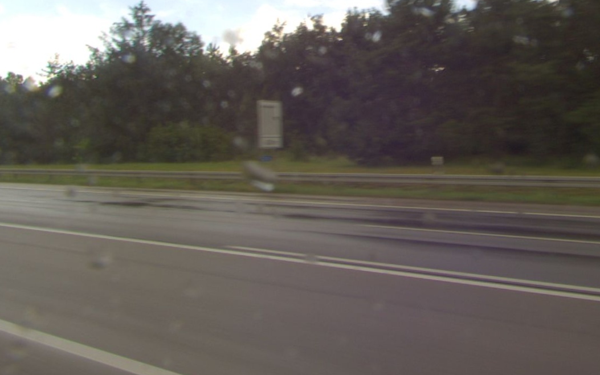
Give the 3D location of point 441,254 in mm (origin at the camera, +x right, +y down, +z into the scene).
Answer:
(2083, 944, 8077)

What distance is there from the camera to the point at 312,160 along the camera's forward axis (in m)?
37.8

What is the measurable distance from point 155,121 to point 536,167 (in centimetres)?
3195

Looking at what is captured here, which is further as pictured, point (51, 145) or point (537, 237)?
point (51, 145)

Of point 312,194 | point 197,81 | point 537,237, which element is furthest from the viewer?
point 197,81

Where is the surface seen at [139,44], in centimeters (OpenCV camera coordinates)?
(-1332, -1155, 4833)

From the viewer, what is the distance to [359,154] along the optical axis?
30586mm

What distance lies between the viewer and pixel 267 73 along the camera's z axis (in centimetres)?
5250

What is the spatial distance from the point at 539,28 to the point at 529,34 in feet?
5.08

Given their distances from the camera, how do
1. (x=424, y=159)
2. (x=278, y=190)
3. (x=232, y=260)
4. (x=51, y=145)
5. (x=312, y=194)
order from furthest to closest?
1. (x=51, y=145)
2. (x=424, y=159)
3. (x=278, y=190)
4. (x=312, y=194)
5. (x=232, y=260)

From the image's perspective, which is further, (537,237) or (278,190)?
(278,190)

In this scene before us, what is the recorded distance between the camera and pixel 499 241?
913cm

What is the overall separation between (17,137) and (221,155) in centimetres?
3825

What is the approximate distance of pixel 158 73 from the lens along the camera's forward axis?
4974 cm

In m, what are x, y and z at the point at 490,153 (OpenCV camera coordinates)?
(12.37, -2.11, 35.13)

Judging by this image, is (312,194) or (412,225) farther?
(312,194)

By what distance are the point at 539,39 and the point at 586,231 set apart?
20919 millimetres

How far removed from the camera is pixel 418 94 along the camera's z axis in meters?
29.5

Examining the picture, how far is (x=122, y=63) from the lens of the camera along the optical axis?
4788 cm

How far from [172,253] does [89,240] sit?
95.6 inches

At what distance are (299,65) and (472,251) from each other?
154ft

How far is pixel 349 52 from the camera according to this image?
1752 inches

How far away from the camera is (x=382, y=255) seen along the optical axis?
828 cm
